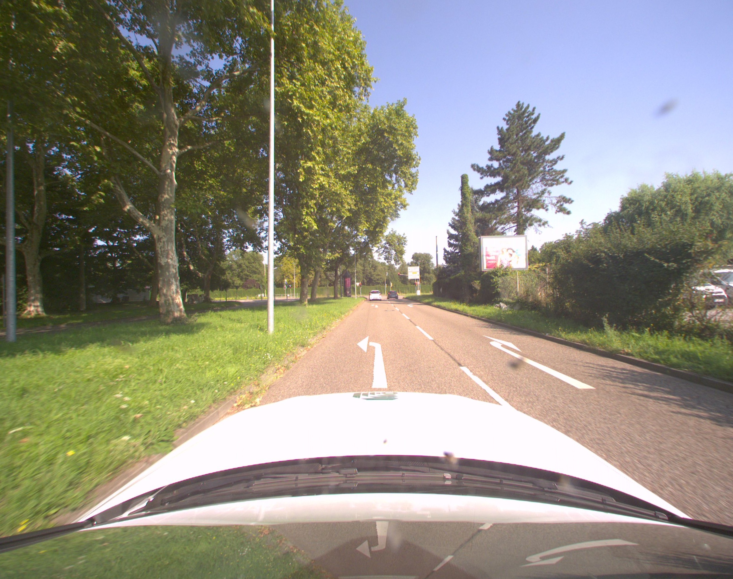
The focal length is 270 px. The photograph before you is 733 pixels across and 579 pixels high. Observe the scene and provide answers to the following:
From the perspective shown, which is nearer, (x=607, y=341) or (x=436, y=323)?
(x=607, y=341)

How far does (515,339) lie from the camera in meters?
8.10

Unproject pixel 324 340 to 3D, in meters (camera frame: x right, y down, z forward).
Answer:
(-1.42, 1.55, 8.22)

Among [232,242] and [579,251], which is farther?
[232,242]

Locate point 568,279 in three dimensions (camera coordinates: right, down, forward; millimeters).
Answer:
(7511, -313, 10477)

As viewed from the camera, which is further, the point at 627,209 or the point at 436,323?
the point at 627,209

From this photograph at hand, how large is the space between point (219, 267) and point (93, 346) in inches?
1650

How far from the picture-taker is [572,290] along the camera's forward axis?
10.1 metres

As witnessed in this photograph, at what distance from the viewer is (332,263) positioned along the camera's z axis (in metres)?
44.0

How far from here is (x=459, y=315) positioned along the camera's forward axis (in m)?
15.1

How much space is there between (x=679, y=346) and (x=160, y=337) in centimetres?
1107

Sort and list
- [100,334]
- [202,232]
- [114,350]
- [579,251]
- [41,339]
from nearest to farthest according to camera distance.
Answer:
1. [114,350]
2. [41,339]
3. [100,334]
4. [579,251]
5. [202,232]

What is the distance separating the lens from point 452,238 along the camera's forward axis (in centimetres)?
3731

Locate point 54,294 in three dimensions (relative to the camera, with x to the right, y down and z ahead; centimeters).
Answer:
(-2769, 59, 2394)

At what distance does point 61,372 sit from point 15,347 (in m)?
4.08

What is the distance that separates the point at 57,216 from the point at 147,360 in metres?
29.9

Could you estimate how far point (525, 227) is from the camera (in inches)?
951

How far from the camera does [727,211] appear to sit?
20.2 m

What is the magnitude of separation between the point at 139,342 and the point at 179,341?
837mm

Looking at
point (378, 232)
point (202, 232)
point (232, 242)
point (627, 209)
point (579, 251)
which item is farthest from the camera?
point (202, 232)

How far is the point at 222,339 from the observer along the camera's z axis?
5.69 m

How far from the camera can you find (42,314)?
18.6 meters

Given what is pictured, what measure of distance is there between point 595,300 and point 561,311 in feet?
9.46
